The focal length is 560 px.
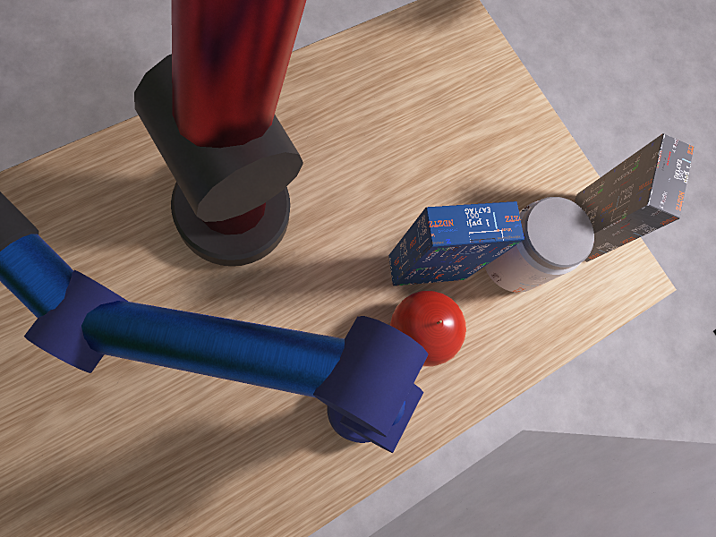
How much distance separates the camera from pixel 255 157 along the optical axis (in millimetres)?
416

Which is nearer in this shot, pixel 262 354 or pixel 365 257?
pixel 262 354

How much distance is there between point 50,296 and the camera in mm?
393

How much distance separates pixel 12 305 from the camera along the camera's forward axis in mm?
587

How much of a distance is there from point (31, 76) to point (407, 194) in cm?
124.4

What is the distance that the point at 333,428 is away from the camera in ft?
1.969

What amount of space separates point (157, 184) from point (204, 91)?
0.315 metres

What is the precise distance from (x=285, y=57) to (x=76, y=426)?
0.436m

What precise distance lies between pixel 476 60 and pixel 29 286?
608 mm

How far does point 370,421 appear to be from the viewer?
0.326 metres

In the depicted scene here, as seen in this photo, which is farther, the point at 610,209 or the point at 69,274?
the point at 610,209

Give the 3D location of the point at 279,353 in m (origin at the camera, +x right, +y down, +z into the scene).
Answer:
(-0.050, 0.054, 0.353)

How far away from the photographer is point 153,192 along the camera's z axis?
0.640 meters

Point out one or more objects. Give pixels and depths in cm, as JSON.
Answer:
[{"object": "box", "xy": [455, 242], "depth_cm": 50.4}, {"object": "jar", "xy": [544, 245], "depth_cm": 57.1}]

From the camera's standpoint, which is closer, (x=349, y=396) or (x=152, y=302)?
(x=349, y=396)

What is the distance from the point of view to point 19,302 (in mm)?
589

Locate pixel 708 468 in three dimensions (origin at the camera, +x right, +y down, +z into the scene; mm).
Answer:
(473, 270, 754)

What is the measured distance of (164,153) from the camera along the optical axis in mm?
447
